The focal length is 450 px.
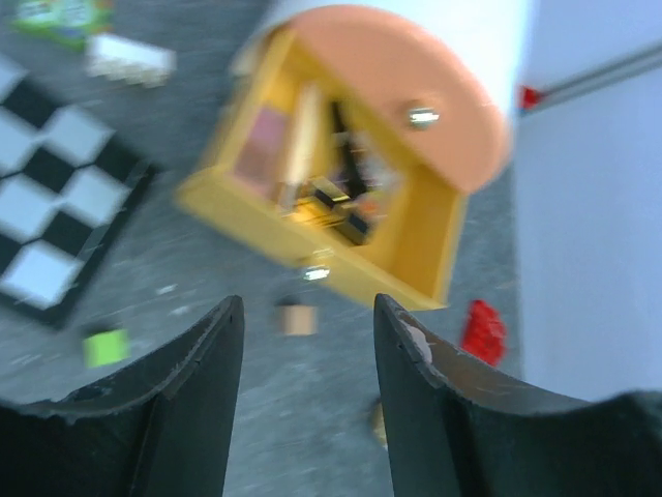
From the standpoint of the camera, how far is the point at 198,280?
0.43 meters

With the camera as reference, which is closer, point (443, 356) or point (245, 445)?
point (443, 356)

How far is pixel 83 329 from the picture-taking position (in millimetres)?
363

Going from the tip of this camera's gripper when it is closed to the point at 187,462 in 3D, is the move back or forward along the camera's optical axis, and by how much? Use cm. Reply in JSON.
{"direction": "back", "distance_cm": 7.1}

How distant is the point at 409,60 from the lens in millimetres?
304

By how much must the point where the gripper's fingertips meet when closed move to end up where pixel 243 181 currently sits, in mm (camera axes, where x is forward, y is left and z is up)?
(203, 61, 72)

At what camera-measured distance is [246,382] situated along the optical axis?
0.45 metres

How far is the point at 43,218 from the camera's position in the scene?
322 mm

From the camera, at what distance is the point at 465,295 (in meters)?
0.68

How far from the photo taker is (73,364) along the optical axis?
356 millimetres

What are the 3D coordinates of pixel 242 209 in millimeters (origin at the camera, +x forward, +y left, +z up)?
(301, 60, 26)

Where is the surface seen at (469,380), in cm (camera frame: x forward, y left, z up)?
(8.0, -2.4, -2.3)

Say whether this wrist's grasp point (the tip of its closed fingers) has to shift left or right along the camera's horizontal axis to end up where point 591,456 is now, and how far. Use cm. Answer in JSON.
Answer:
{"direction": "right", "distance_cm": 3.1}

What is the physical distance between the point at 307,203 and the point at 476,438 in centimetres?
33.3

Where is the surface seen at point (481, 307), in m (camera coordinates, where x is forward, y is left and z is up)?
(0.682, -0.226, -0.088)

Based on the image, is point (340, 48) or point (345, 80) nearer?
point (340, 48)

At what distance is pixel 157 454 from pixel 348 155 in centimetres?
35.4

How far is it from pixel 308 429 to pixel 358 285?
0.21 metres

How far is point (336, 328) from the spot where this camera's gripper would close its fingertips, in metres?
0.38

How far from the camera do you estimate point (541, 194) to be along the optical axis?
79.7 centimetres

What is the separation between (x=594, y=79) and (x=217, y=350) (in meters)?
0.83

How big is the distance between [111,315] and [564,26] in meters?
0.68

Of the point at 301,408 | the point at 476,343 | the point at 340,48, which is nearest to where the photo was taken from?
the point at 340,48

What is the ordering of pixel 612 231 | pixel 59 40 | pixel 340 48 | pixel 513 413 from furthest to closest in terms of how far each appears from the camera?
pixel 612 231, pixel 59 40, pixel 340 48, pixel 513 413

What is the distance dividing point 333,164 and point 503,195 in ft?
1.53

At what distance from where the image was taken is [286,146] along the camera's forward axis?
0.38 metres

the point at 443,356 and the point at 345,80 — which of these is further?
the point at 345,80
